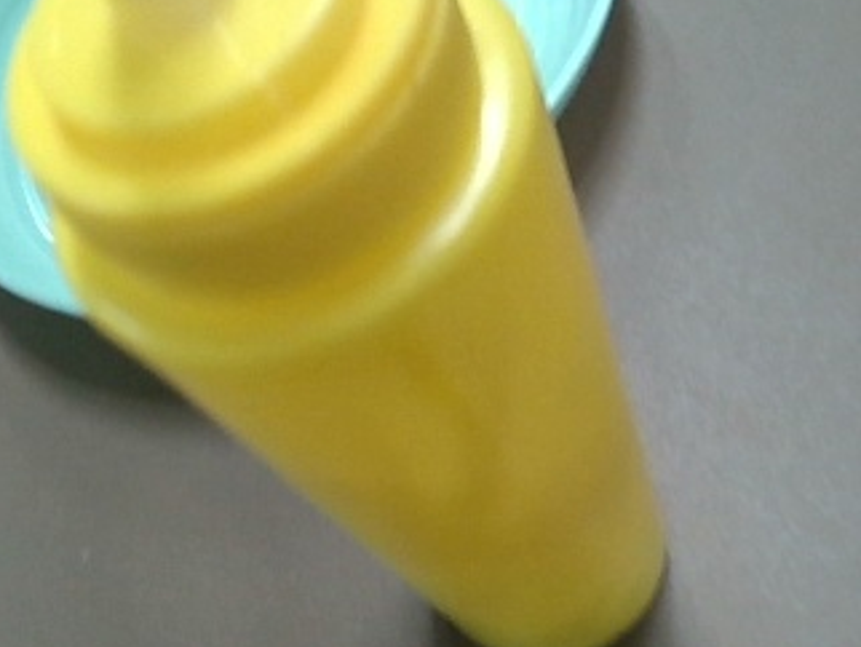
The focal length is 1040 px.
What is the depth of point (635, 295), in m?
0.233
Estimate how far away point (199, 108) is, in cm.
7.5
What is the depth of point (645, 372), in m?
0.224
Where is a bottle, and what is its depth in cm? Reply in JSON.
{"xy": [362, 306], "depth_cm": 8.2}
